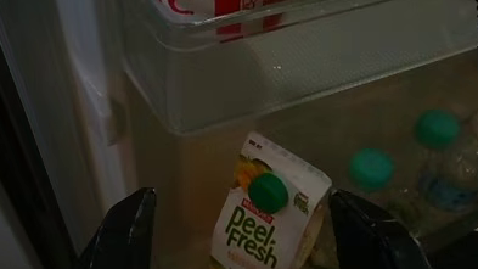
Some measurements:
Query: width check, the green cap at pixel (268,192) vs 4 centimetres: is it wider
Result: no
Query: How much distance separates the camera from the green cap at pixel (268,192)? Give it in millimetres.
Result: About 320 millimetres from the camera.
